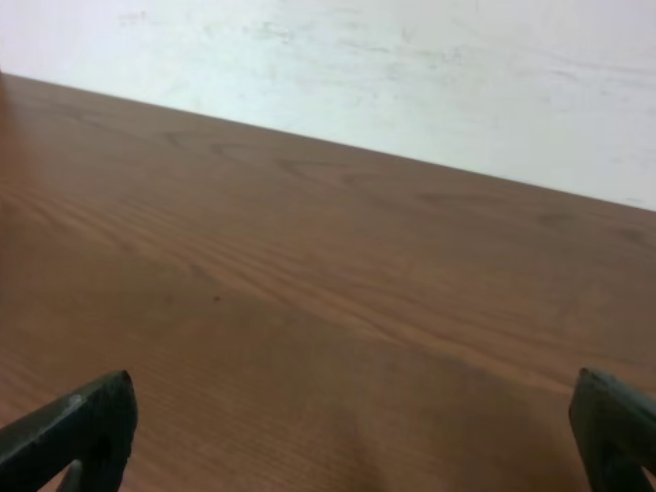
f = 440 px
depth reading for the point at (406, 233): 46 centimeters
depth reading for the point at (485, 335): 34 centimeters
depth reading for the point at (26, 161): 57 centimeters
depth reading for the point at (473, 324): 35 centimeters
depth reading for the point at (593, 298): 38 centimeters
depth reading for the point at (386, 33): 53 centimeters
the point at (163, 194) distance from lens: 51 centimeters
